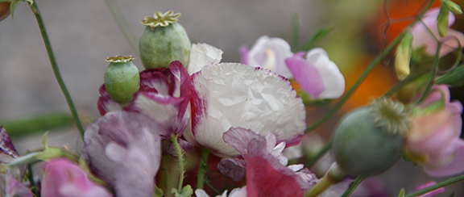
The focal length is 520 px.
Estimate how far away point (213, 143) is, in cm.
27.4
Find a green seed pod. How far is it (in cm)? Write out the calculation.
Pixel: (371, 138)
Edges: (341, 168), (403, 106)
Size in pixels = √((403 − 341)² + (168 − 106)²) = 88 px
Physical size ≈ 4.0 cm
Depth = focal length × physical size ÷ size in pixels = 520 × 4.0 ÷ 88 = 23.6 cm
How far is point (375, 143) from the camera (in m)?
0.232
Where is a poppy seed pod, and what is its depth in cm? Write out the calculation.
Pixel: (163, 41)
Edges: (162, 66), (166, 12)
Size in pixels = √((166 − 162)² + (66 − 12)²) = 54 px
Physical size ≈ 3.0 cm
Depth = focal length × physical size ÷ size in pixels = 520 × 3.0 ÷ 54 = 28.9 cm
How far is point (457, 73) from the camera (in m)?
0.296
